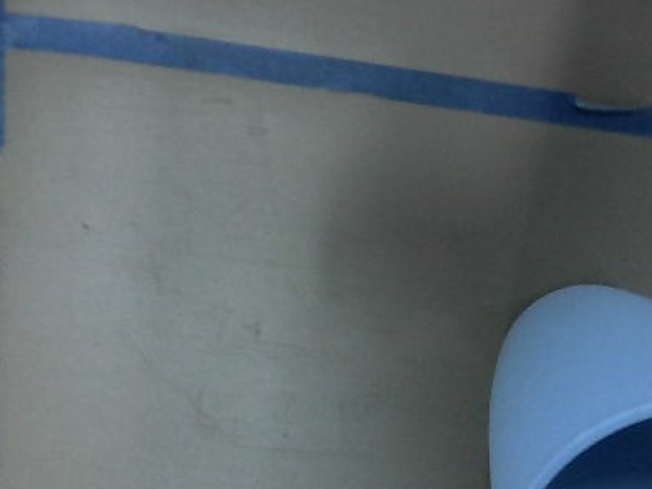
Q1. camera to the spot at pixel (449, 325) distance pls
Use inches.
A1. 10.0 in

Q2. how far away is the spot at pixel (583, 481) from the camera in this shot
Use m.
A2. 0.236 m

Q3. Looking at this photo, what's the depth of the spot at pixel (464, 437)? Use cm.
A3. 26.5 cm

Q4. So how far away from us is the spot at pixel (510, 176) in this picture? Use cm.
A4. 24.0 cm

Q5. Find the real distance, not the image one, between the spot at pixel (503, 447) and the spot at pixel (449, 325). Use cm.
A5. 7.0 cm

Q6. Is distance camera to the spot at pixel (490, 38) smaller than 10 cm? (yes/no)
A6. no

